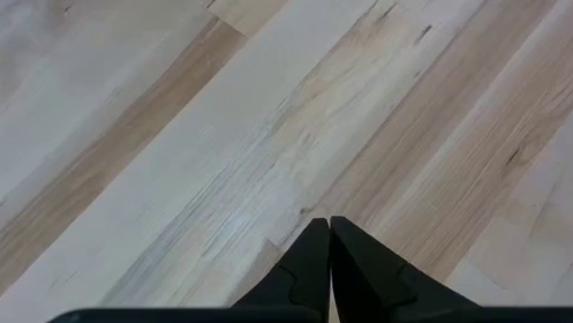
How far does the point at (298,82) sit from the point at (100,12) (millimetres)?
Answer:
146
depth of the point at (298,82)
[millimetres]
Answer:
229
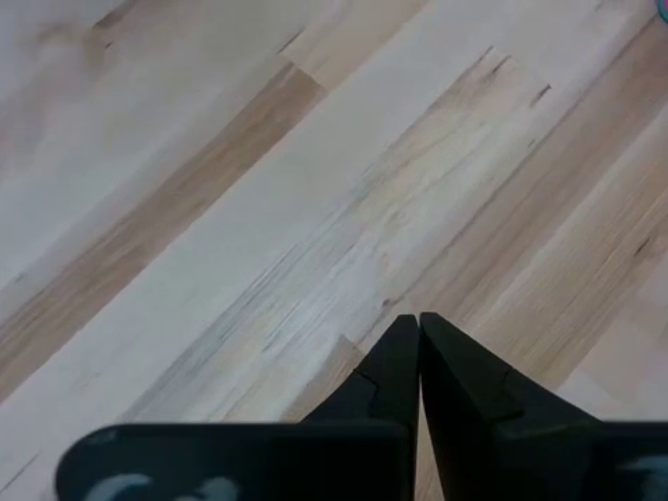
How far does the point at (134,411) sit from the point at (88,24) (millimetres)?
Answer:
218
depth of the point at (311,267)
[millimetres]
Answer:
214
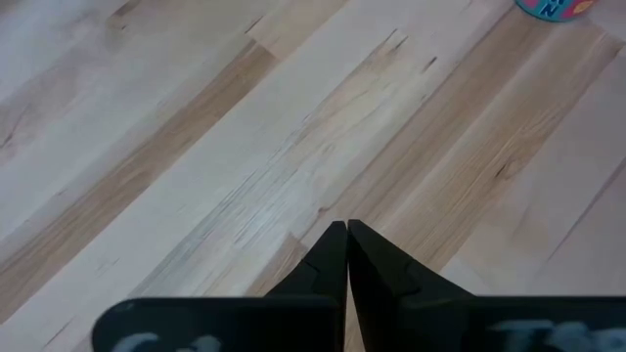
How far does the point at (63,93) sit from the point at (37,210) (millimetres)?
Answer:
89
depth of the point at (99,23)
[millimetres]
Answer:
250
